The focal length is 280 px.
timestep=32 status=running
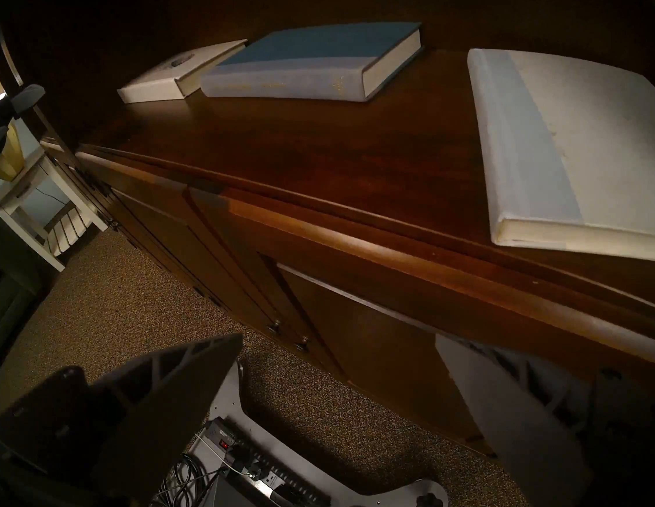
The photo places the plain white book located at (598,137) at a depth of 13 centimetres.
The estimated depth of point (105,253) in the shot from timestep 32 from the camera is 151 centimetres.
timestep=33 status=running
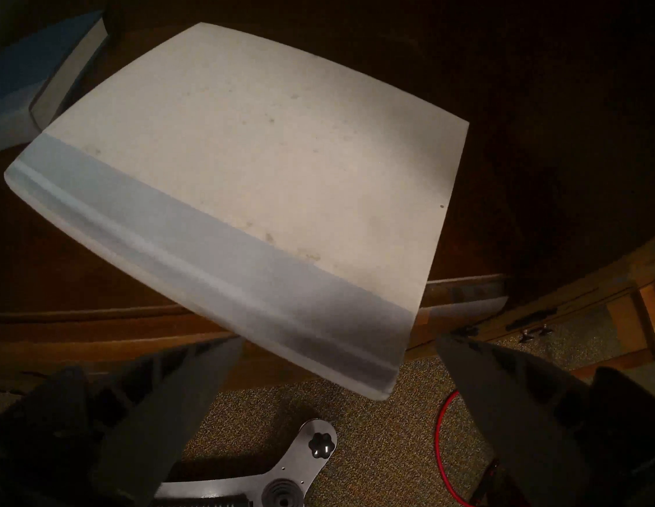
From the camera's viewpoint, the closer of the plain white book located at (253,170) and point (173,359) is point (173,359).
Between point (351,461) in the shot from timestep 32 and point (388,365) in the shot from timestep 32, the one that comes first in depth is point (388,365) in the shot from timestep 32.
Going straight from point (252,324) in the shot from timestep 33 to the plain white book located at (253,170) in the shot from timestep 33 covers 7 centimetres.
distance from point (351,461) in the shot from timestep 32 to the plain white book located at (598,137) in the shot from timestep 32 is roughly 85 centimetres
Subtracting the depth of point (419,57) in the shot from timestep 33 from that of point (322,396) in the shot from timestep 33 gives 54 centimetres.
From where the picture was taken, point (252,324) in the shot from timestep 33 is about 10 centimetres away.
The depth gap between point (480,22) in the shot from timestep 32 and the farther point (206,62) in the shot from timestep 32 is 14 centimetres.
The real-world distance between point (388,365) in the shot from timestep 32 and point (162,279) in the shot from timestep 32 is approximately 123 centimetres.
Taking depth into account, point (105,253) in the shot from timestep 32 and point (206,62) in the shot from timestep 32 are 159 centimetres apart.
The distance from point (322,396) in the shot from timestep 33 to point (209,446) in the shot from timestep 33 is 34 centimetres.
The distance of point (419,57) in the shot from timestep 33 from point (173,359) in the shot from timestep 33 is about 33 centimetres.
